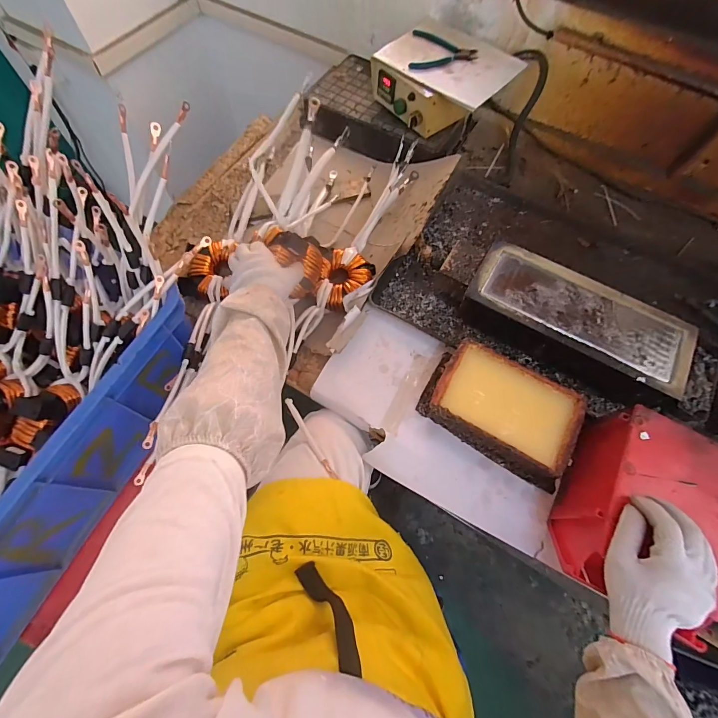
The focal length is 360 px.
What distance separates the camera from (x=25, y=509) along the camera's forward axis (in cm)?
44.4

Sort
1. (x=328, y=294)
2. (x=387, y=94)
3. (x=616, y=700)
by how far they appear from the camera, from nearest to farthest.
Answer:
(x=616, y=700) < (x=328, y=294) < (x=387, y=94)

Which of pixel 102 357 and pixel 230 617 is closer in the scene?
pixel 230 617

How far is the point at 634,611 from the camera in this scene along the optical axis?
1.205ft

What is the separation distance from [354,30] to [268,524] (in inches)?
46.31

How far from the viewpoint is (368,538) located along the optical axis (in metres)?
0.533

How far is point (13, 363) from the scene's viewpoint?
55.9 cm

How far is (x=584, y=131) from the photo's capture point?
2.763ft

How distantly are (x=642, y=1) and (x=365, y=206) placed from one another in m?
0.604

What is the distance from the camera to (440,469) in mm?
559

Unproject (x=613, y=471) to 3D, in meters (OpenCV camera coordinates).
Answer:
(0.322, 0.142, 0.458)

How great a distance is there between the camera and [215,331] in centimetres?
45.5

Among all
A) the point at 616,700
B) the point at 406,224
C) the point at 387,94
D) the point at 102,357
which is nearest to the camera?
the point at 616,700

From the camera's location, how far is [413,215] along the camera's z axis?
0.725m

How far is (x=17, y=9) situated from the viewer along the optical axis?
3.144 feet

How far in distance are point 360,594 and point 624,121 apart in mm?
1055

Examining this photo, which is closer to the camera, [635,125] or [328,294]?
[328,294]

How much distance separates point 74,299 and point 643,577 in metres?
0.797

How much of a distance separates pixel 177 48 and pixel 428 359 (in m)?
1.291

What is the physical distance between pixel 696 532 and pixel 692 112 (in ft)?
2.657

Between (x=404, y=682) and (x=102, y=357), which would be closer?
(x=404, y=682)

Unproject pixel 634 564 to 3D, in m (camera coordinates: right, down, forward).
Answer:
(0.286, 0.214, 0.376)

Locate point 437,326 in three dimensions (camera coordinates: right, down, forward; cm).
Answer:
(14.2, -5.9, 65.1)
